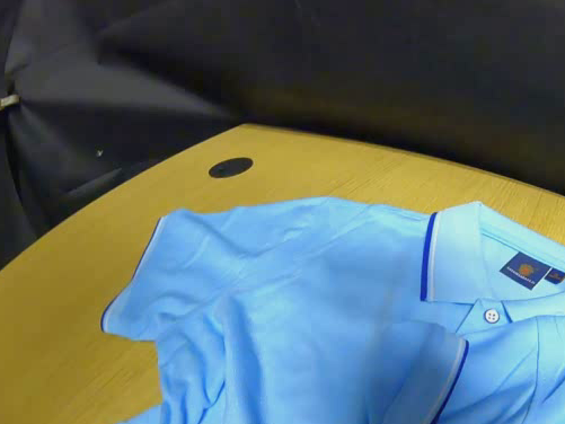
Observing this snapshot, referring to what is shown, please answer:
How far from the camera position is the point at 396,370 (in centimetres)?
15.3

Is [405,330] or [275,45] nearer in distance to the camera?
[405,330]

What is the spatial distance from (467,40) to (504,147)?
12.2 cm

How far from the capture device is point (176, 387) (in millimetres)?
169

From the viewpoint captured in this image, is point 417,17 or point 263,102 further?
point 263,102

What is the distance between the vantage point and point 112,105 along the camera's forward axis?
0.51 metres

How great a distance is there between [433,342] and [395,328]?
0.02 meters

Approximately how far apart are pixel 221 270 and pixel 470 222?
18.7cm

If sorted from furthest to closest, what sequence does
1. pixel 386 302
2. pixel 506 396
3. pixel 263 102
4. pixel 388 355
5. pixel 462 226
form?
pixel 263 102 → pixel 462 226 → pixel 386 302 → pixel 388 355 → pixel 506 396

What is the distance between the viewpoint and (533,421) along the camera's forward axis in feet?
0.34

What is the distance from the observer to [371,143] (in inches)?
15.90

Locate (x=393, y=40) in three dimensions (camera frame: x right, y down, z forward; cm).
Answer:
(8.1, -17.8, 27.8)

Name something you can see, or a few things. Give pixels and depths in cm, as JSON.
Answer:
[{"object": "sleeve", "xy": [429, 380], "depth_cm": 14.3}, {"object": "small dark square neck label", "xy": [524, 270], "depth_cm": 20.4}, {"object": "light blue short-sleeved polo shirt", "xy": [293, 346], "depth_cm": 18.0}]

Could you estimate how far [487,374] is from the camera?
0.449 feet

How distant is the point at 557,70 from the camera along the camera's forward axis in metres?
0.20

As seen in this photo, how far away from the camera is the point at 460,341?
0.16 m

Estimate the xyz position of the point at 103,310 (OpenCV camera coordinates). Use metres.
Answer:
(-0.141, 0.073, 0.243)

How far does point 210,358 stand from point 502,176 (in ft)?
1.03
